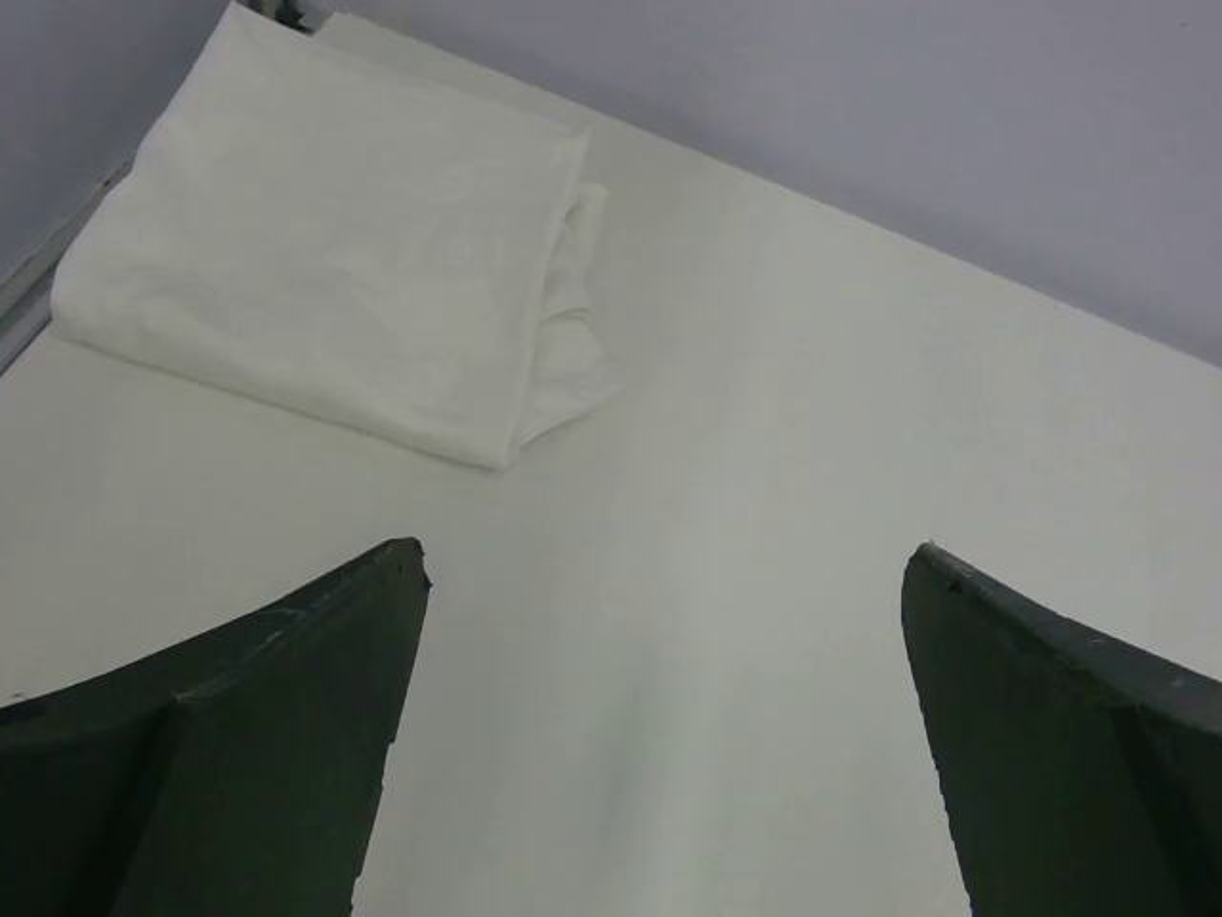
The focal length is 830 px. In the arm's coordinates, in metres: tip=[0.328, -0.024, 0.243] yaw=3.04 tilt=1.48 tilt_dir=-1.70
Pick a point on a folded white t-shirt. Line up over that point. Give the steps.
Folded white t-shirt: pixel (338, 268)
Spot straight below the gripper: (493, 815)
Offset right in the picture ≈ -0.110 m
Offset up in the picture ≈ 0.244 m
Picture right, in the arm's axes = (cos(yaw), sin(yaw)) = (cos(3.04), sin(3.04)) = (-0.995, 0.101)
Picture up, in the arm's axes = (-sin(yaw), cos(yaw)) = (-0.101, -0.995)
Move = offset right × picture right + offset up × picture up = -0.110 × (-0.995, 0.101) + 0.244 × (-0.101, -0.995) = (0.085, -0.254) m
New position = tip + move = (0.328, -0.024) + (0.085, -0.254) = (0.413, -0.278) m
Distance to move = √(0.085² + (-0.254)²) = 0.268 m
Already lined up (within 0.02 m)? 0.268 ≥ 0.02, so no
